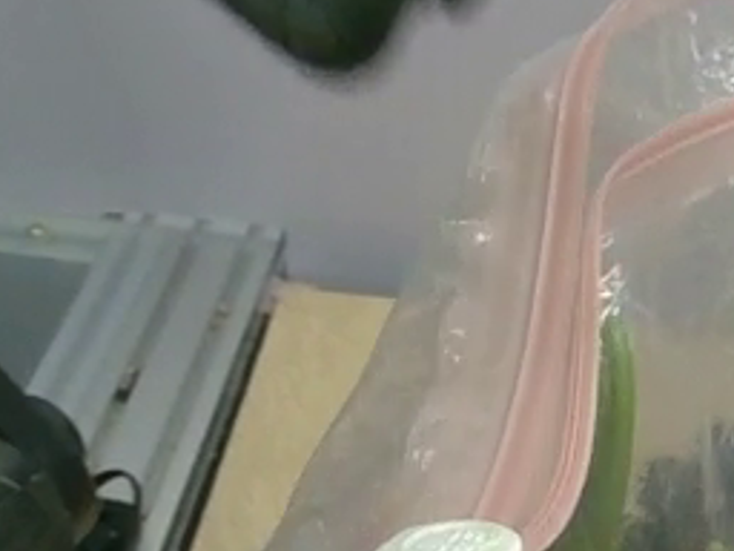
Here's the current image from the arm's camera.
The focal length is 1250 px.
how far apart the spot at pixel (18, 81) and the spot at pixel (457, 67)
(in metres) 0.227 m
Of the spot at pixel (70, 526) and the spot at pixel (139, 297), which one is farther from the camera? The spot at pixel (139, 297)
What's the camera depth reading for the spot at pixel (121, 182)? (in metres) 0.658 m
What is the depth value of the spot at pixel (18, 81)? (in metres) 0.631 m
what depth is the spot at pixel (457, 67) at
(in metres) 0.580 m
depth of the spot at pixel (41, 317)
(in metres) 0.619 m
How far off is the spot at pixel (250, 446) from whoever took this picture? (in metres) 0.553 m
